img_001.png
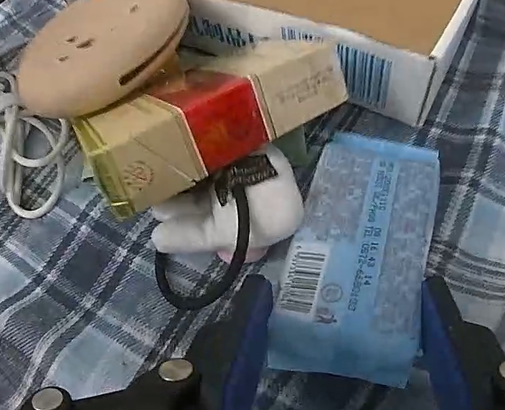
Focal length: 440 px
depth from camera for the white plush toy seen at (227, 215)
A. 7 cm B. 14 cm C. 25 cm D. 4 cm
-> B
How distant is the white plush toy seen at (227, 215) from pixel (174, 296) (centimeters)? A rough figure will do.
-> 4 cm
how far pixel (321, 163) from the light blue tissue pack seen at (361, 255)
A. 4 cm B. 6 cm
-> A
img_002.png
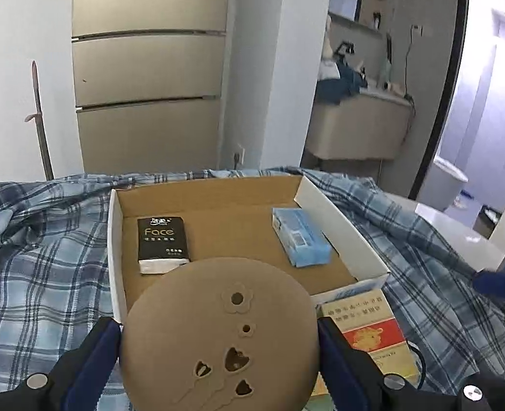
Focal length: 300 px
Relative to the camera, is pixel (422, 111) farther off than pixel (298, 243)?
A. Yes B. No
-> A
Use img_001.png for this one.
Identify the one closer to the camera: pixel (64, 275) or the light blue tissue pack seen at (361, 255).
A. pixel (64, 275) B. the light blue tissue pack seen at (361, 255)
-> B
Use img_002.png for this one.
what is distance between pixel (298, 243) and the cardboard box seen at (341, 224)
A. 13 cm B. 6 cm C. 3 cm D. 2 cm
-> B
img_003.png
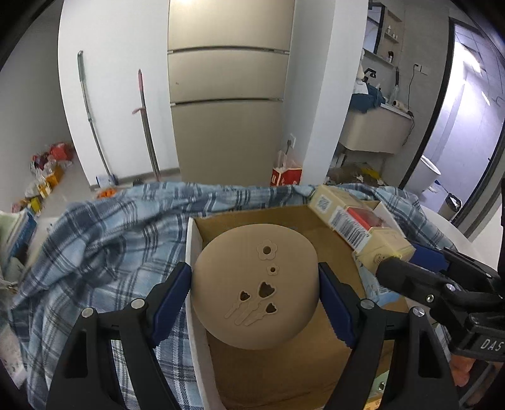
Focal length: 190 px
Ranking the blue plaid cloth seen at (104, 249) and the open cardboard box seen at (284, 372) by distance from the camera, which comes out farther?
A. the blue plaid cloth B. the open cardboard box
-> A
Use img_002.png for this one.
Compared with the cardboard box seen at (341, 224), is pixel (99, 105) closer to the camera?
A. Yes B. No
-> B
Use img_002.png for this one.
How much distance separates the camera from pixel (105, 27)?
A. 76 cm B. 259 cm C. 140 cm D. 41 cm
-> A
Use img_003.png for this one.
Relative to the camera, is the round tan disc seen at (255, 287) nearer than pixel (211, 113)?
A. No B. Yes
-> B
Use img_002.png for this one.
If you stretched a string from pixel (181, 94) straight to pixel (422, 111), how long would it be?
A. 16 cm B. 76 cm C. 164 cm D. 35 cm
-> C
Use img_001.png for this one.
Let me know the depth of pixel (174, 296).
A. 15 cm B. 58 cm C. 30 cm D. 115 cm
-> A
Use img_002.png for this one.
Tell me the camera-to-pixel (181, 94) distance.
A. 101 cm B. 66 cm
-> A
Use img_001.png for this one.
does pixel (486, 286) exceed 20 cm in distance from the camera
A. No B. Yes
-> A
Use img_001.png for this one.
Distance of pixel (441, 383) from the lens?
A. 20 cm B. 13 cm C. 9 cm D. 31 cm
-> C
